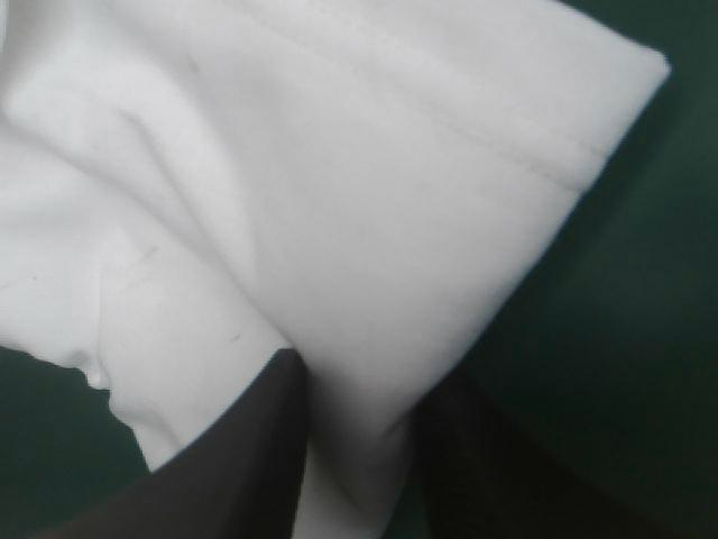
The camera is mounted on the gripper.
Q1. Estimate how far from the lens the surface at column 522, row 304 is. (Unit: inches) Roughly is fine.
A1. Maybe 4 inches.

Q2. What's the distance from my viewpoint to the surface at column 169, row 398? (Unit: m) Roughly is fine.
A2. Around 0.15 meters.

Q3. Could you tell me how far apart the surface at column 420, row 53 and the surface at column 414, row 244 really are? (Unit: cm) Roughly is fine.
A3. Best guess: 3 centimeters.

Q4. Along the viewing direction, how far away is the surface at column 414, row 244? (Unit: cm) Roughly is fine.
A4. It's roughly 10 centimeters from the lens.

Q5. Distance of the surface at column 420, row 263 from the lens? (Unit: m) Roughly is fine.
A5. Roughly 0.10 meters.

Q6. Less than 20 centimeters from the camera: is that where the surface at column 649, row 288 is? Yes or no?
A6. yes

